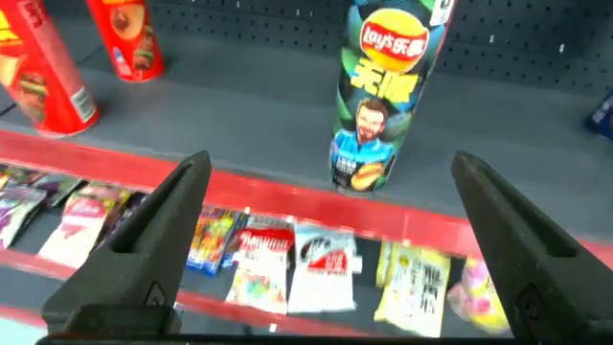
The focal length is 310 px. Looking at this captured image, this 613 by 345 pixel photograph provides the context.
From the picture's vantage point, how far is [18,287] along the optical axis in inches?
36.08

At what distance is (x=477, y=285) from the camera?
0.605 m

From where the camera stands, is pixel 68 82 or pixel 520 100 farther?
pixel 520 100

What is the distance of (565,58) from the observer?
1.538 ft

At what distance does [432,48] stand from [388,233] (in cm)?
18.8

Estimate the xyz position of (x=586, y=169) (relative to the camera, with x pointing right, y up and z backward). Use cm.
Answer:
(33.3, 0.6, -38.0)

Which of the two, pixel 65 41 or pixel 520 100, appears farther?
pixel 65 41

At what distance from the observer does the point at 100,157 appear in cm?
35.2

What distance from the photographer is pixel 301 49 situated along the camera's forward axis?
53.7 centimetres

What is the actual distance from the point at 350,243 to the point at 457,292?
0.241 metres

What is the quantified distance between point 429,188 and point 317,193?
0.119 metres

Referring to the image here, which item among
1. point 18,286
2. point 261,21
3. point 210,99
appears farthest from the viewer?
point 18,286

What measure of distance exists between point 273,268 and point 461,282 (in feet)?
1.278

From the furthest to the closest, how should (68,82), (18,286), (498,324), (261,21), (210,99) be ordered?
(18,286) > (498,324) > (261,21) > (210,99) > (68,82)

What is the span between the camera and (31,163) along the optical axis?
1.231ft

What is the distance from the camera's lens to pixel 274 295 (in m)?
0.654

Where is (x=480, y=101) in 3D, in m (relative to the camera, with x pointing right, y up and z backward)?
(0.252, 0.106, -0.462)

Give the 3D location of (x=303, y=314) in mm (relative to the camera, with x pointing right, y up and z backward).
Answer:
(-8, -287, -643)

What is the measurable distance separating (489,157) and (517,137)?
2.68 inches

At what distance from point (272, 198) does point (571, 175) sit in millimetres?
346

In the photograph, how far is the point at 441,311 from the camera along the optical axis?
65.1 cm

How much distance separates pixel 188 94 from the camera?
0.431 meters

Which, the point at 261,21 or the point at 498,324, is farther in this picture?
the point at 498,324
